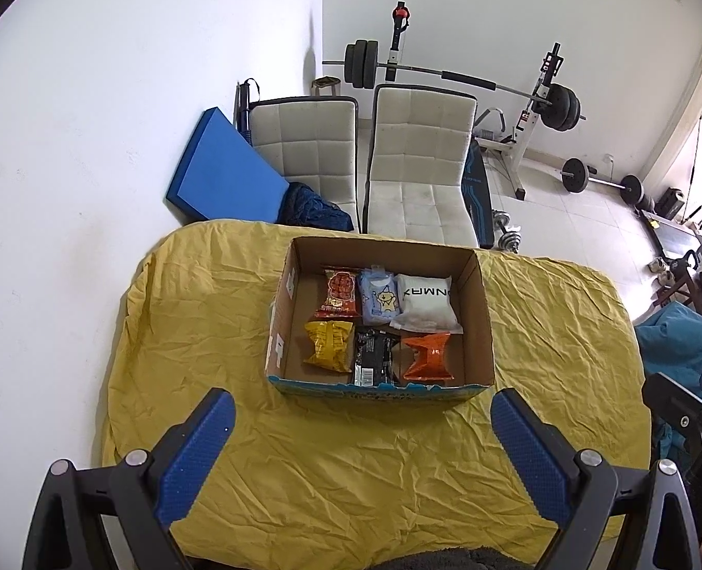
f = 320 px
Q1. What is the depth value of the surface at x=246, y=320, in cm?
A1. approx. 57.6 cm

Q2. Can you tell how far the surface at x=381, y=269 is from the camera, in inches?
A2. approx. 23.3 in

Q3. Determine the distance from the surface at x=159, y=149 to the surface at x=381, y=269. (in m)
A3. approx. 0.562 m

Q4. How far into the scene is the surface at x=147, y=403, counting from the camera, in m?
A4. approx. 0.467 m

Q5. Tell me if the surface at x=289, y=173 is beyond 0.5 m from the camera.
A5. yep

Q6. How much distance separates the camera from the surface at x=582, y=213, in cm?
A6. approx. 191.6 cm

